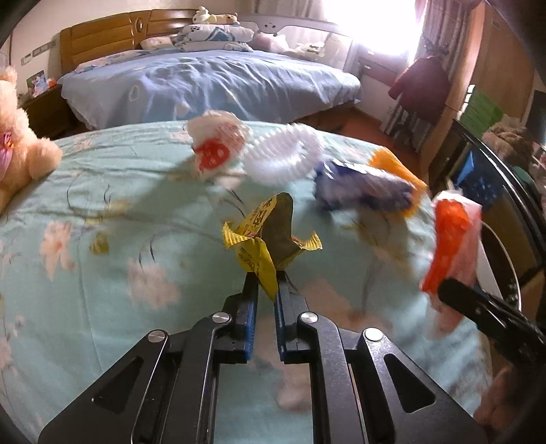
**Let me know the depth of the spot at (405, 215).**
Looking through the camera, the spot at (405, 215) is about 8.7 in away.

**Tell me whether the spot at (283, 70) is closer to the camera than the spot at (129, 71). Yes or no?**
no

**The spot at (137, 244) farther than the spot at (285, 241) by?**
Subtracting the depth of the spot at (285, 241) from that of the spot at (137, 244) gives 1.5 in.

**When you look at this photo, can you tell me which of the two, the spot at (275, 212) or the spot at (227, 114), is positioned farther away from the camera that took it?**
Of the spot at (275, 212) and the spot at (227, 114), the one farther from the camera is the spot at (227, 114).

